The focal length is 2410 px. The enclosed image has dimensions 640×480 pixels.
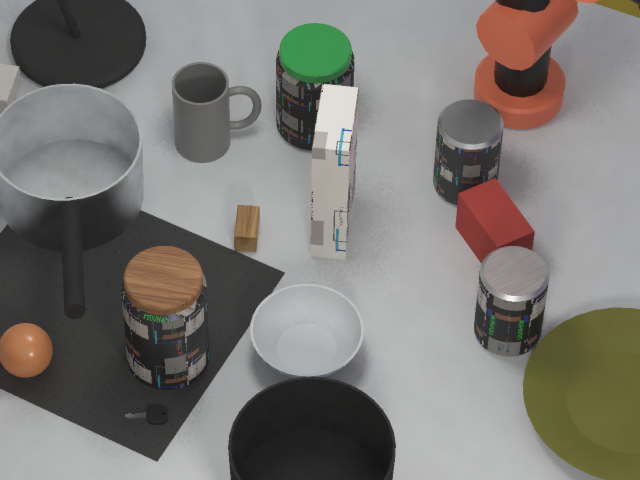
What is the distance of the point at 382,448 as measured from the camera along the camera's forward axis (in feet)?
8.193

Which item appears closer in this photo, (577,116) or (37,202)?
(37,202)

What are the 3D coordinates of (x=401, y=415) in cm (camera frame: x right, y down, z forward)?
(8.7, 18.8, 257.2)

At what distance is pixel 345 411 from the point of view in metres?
2.515

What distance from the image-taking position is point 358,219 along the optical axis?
273.5 centimetres

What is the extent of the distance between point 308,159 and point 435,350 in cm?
30.3

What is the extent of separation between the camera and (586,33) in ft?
9.563

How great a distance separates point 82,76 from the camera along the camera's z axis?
2.838 metres

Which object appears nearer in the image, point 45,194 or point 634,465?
point 634,465

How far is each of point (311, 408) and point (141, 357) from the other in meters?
0.189

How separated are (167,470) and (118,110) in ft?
1.452

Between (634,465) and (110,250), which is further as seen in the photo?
(110,250)

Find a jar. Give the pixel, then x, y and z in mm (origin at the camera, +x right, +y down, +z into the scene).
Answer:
(306, 75), at (-15, -184, 2692)

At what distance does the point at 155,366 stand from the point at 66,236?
17.2 cm

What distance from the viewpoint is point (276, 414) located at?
2518mm

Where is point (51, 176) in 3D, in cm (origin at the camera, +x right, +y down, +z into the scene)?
(-30.8, -7.3, 276.0)

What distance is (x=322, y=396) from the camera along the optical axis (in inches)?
98.71

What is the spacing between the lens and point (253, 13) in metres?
2.928
